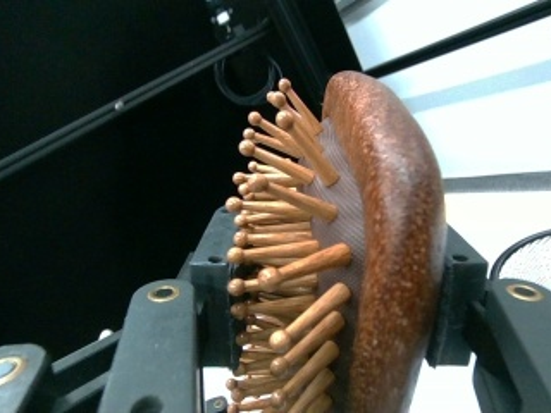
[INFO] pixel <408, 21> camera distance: 134.4 cm
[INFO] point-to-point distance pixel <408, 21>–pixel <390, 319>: 153.1 cm
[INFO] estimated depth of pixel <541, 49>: 113.1 cm
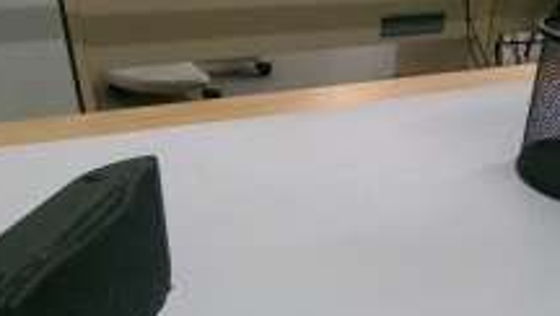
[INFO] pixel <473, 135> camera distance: 40.6 cm
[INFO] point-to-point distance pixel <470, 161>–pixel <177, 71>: 175.8 cm
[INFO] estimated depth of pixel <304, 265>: 28.0 cm
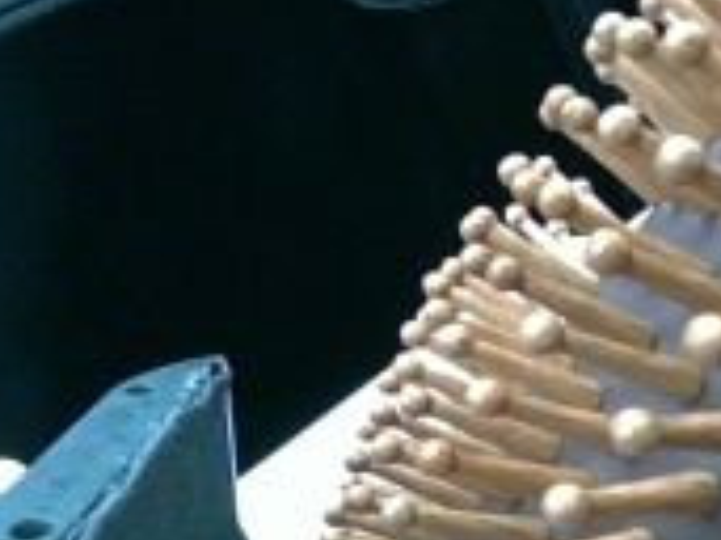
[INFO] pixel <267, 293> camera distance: 144.3 cm
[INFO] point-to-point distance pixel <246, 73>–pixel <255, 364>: 43.5 cm
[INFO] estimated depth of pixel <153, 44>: 134.6 cm
